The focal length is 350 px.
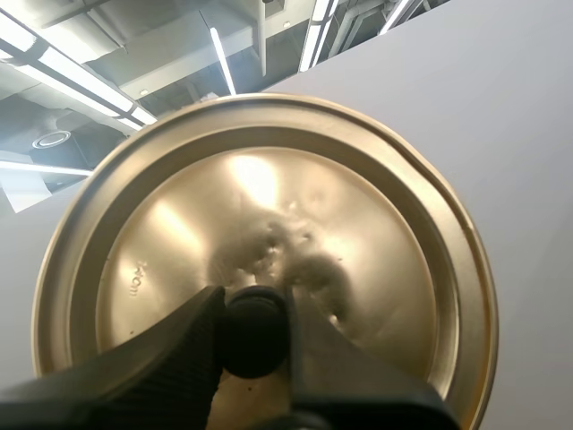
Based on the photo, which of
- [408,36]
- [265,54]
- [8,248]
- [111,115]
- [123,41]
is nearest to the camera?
[8,248]

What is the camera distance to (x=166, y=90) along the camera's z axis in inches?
124.85

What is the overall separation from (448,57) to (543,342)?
46.3 centimetres

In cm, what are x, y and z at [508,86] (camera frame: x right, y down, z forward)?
(32.1, -19.0, 51.3)

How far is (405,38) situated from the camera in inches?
19.65

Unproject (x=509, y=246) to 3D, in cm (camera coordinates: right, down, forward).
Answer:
(33.2, 5.0, 52.9)

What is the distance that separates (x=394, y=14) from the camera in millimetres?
3583

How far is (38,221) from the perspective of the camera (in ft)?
1.47

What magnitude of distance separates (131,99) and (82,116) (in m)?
0.46

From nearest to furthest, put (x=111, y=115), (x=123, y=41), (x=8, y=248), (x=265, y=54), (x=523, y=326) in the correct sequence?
1. (x=8, y=248)
2. (x=523, y=326)
3. (x=123, y=41)
4. (x=111, y=115)
5. (x=265, y=54)

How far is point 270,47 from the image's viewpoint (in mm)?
3440

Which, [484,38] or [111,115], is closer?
[484,38]

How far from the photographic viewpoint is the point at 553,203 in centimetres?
52.9

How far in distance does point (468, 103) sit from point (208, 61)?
10.019 feet

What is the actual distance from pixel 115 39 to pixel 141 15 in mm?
256

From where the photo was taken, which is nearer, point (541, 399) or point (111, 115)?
point (541, 399)

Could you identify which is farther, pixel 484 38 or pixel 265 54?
pixel 265 54

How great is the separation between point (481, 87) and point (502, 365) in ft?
1.41

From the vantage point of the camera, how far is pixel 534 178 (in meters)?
0.52

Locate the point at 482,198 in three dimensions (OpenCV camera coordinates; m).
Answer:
(0.285, -0.023, 0.521)

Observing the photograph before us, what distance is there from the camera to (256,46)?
3301 mm

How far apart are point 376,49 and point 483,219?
0.979 ft

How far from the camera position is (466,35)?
1.659 ft
